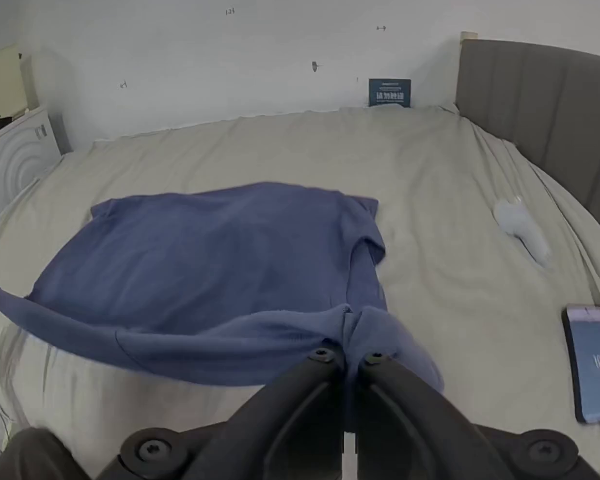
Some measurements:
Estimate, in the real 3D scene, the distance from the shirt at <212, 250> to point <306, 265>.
Close to 14.8 cm.
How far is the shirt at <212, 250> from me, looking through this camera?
40.4 cm.
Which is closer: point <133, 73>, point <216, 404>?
Point <216, 404> is closest.
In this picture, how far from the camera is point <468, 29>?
Close to 75.1 cm.
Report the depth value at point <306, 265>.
It's about 35.7 cm away.
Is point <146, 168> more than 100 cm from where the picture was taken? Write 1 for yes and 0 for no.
0
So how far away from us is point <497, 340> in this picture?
Maybe 23.4 cm.
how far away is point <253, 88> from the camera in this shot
Estimated at 106.9 cm.
